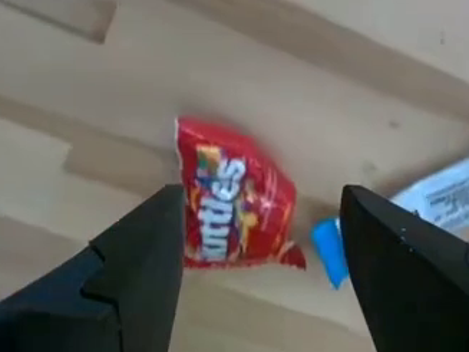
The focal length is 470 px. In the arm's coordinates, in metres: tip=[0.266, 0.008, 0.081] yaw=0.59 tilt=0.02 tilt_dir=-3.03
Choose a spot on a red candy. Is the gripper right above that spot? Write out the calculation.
Red candy: at (241, 193)
Spot straight below the gripper: (261, 103)
Offset right in the picture ≈ -0.008 m
Offset up in the picture ≈ -0.028 m
Picture right, in the arm's axes = (cos(yaw), sin(yaw)) = (cos(0.59), sin(0.59)) = (0.831, 0.556)
Picture up, in the arm's axes = (-sin(yaw), cos(yaw)) = (-0.556, 0.831)
Move = offset right × picture right + offset up × picture up = -0.008 × (0.831, 0.556) + (-0.028) × (-0.556, 0.831) = (0.009, -0.028) m
Target = tip + move = (0.266, 0.008) + (0.009, -0.028) = (0.275, -0.020) m
Length of the move = √(0.009² + (-0.028)²) = 0.029 m
Lined up (within 0.02 m)? 0.029 ≥ 0.02, so no
